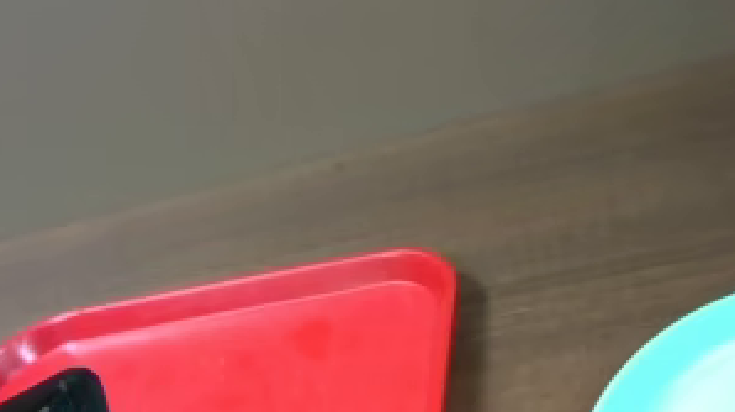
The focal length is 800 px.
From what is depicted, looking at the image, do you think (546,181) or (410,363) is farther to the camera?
(546,181)

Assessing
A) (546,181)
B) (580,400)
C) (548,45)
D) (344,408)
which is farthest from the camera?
(548,45)

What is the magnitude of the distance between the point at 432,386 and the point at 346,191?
0.246 m

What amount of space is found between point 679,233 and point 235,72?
364mm

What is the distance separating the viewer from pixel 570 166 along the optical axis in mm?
519

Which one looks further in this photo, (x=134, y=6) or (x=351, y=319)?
(x=134, y=6)

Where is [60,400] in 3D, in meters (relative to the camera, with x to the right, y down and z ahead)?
(-0.032, 0.020, 0.094)

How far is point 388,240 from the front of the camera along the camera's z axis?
0.519 meters

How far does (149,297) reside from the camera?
0.525 metres

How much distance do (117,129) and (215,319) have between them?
0.237m

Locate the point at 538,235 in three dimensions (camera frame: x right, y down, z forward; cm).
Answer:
(10.2, 1.7, 46.6)

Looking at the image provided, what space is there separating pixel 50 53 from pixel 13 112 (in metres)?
0.064

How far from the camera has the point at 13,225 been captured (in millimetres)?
731

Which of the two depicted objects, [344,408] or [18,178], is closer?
[344,408]

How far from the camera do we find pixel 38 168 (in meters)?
0.699

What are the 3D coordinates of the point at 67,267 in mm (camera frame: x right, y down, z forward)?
(-219, 43, 647)

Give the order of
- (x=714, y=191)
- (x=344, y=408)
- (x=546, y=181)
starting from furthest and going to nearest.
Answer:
1. (x=546, y=181)
2. (x=714, y=191)
3. (x=344, y=408)

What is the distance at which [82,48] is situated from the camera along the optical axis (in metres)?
0.639

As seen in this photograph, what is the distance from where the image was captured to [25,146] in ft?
2.262

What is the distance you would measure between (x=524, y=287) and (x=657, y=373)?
0.117 m

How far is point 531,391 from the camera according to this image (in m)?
0.363

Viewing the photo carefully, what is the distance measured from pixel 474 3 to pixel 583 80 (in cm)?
10.5

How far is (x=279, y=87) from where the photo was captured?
637 millimetres
